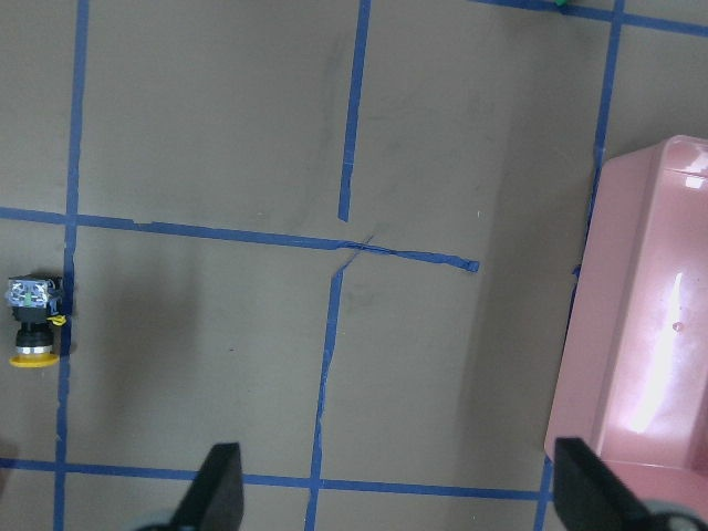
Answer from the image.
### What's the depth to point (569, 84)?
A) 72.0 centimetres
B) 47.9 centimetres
B) 47.9 centimetres

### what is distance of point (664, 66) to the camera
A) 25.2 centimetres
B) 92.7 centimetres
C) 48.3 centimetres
C) 48.3 centimetres

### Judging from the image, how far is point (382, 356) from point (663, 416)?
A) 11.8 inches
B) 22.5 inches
A) 11.8 inches

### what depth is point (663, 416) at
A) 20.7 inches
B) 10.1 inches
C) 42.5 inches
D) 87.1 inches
A) 20.7 inches

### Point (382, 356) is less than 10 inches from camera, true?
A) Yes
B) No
B) No

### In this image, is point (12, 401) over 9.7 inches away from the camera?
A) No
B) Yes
B) Yes

